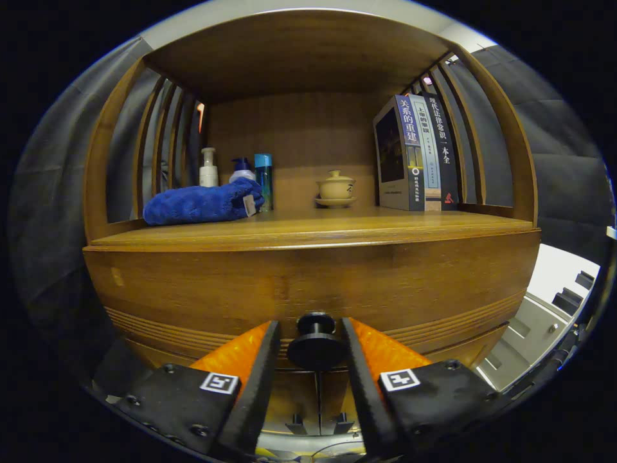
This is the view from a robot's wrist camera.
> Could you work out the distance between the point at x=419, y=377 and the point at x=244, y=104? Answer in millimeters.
741 millimeters.
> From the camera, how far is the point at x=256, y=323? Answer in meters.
0.149 meters.
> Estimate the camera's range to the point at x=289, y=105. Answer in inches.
20.3 inches.
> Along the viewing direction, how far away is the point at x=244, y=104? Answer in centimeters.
52.0 centimeters.
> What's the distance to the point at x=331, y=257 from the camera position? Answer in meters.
0.139 meters.
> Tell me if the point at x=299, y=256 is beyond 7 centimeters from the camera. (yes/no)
Yes.
